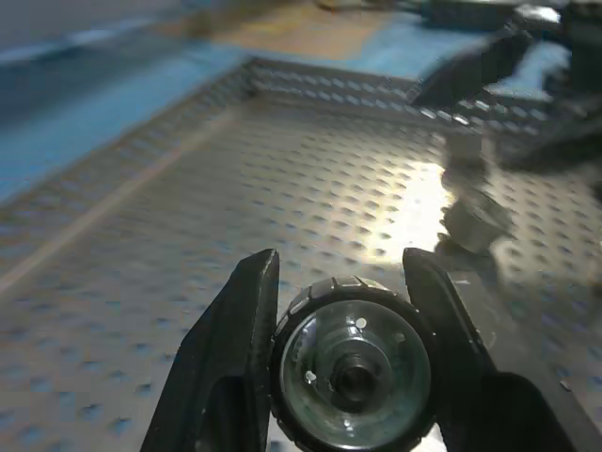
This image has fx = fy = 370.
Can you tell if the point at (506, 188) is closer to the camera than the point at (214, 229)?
no
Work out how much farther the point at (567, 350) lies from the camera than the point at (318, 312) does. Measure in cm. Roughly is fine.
9 centimeters
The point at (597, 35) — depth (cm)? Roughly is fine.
17 centimeters
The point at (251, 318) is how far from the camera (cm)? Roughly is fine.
7 centimeters
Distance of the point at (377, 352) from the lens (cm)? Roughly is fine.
7 centimeters
